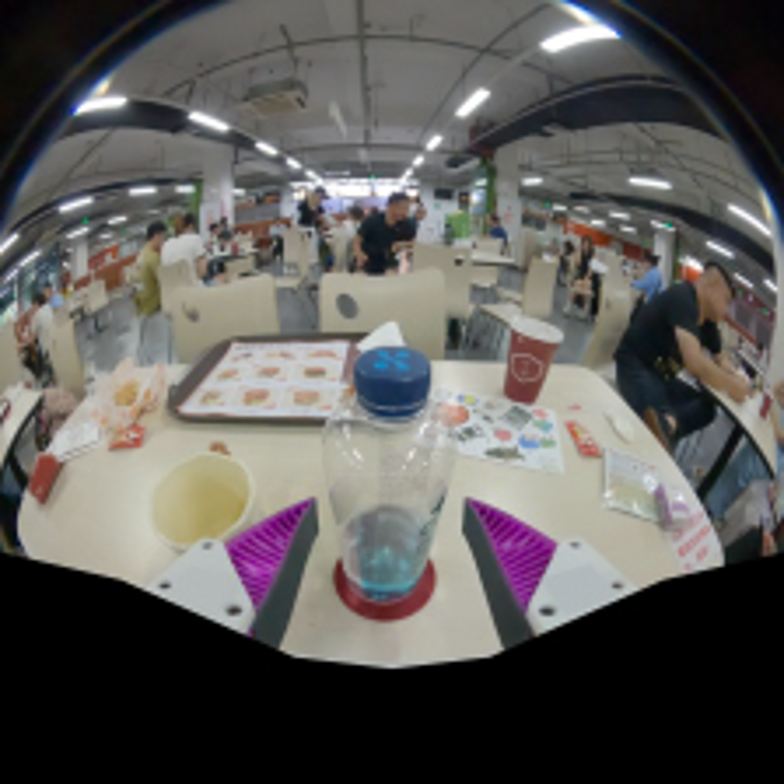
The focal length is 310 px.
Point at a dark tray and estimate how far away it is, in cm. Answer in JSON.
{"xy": [176, 393], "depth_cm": 41.9}
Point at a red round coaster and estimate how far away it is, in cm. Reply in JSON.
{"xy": [397, 610], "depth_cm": 20.3}
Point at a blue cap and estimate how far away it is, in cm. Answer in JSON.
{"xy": [386, 383], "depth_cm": 9.6}
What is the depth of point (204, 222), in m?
4.924
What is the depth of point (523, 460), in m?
0.365
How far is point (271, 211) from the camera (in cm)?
615.1
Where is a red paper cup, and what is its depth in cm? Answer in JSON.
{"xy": [533, 344], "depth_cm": 41.5}
